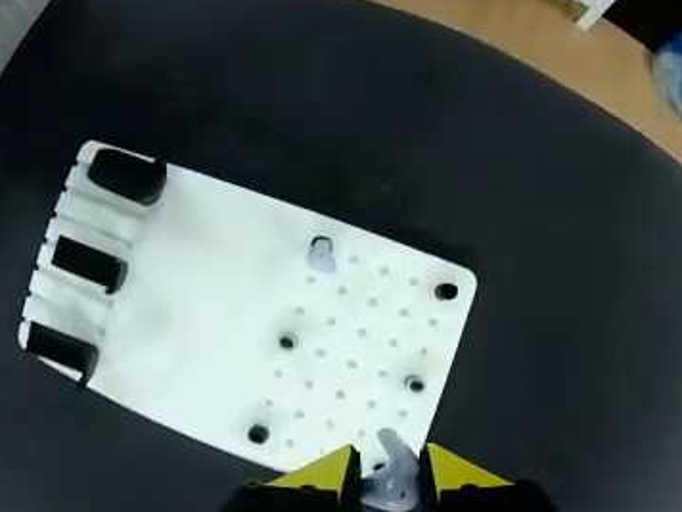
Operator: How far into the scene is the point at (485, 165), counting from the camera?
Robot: 26.2 centimetres
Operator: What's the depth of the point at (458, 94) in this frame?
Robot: 27.1 centimetres
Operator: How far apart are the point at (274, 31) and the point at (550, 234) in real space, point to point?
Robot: 25.6 centimetres
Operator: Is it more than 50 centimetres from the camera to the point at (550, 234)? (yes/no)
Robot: No
